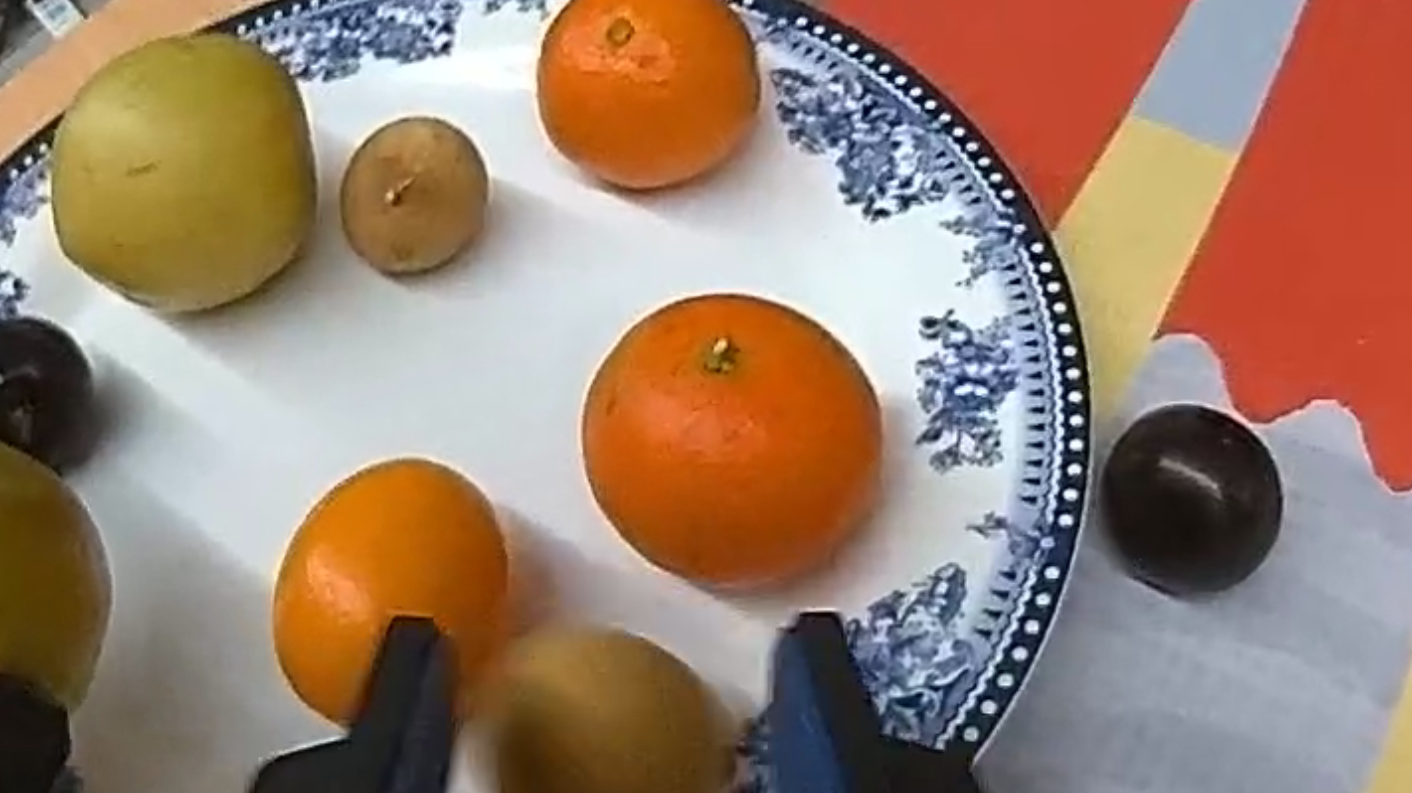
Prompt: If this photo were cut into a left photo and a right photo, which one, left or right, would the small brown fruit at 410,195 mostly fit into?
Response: left

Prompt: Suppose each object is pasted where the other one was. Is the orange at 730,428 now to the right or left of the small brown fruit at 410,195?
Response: left

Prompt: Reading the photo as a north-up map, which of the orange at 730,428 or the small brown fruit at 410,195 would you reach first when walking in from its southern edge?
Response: the orange

